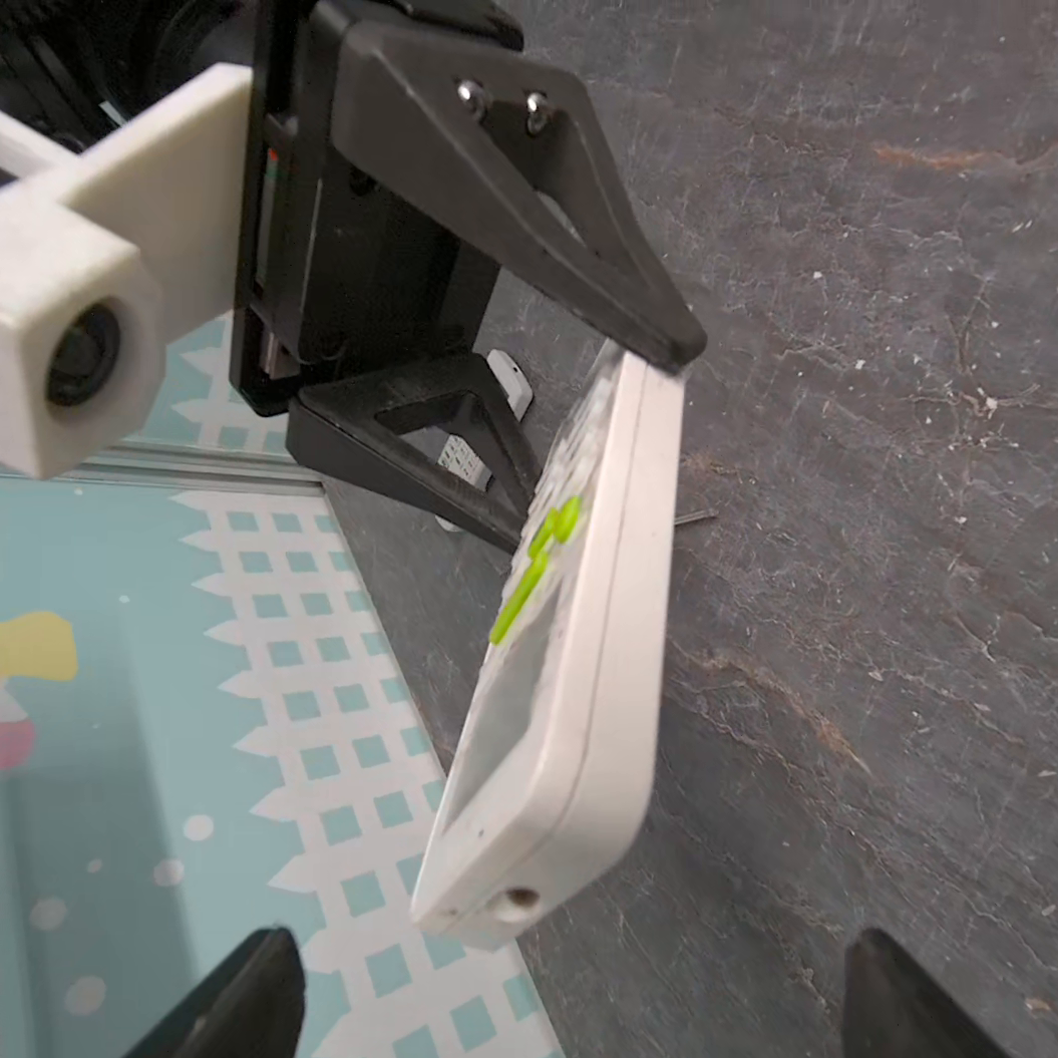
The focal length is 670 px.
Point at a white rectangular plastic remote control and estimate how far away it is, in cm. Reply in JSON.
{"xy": [552, 774], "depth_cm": 7.8}
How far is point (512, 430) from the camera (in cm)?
21.0
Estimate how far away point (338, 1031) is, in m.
0.49
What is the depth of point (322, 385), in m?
0.19
